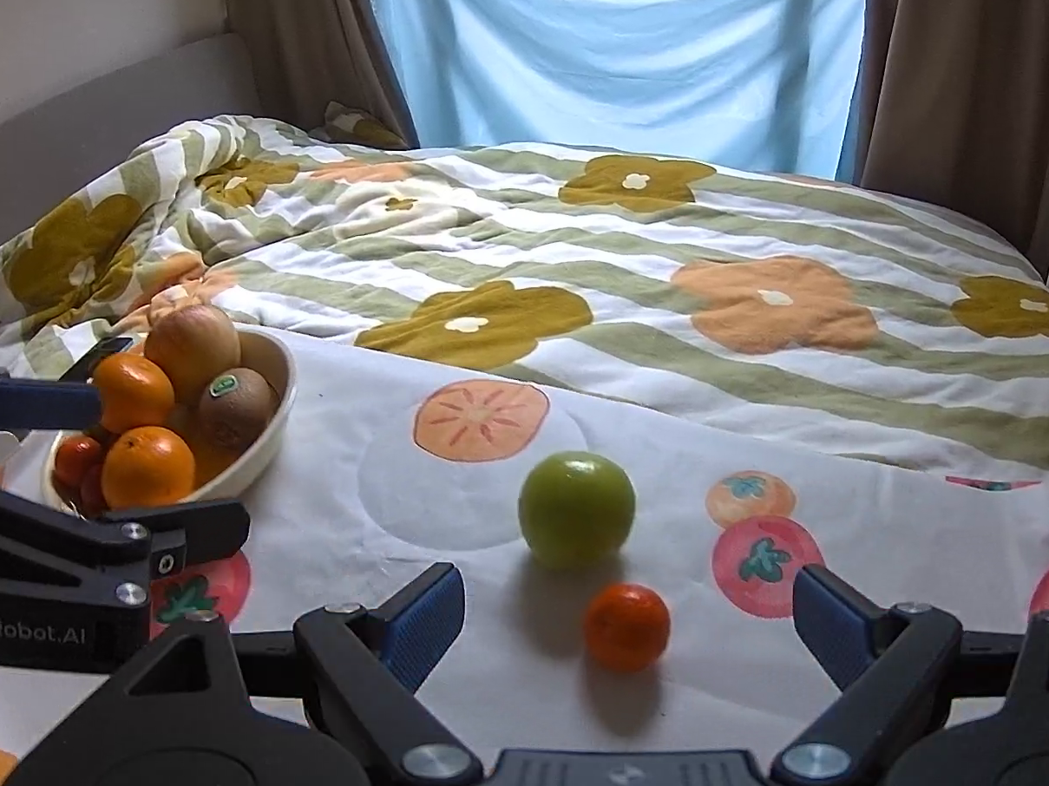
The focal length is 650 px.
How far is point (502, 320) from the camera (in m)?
0.80
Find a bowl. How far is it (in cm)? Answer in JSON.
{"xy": [268, 435], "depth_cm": 32.1}
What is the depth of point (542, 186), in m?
1.18
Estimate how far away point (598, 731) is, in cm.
23.8
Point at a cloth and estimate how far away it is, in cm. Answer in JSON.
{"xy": [476, 495], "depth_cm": 33.7}
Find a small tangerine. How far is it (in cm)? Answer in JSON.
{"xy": [626, 627], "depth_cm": 24.8}
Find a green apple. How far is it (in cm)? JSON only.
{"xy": [578, 508], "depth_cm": 28.0}
